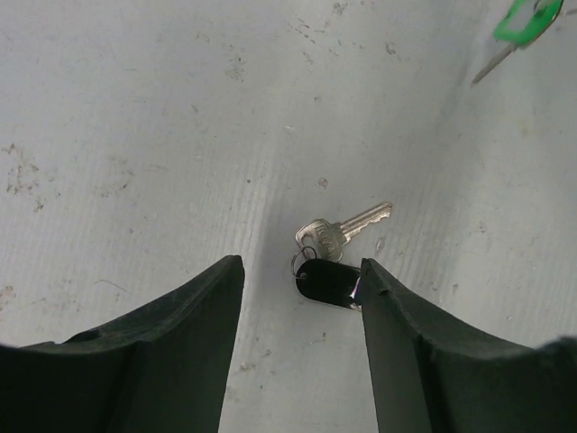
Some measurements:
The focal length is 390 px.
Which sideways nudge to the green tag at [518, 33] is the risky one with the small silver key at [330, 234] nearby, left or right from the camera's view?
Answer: Left
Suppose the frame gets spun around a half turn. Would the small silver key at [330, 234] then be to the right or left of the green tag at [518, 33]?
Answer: Right
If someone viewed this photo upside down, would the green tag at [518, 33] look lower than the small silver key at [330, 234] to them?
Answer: Yes
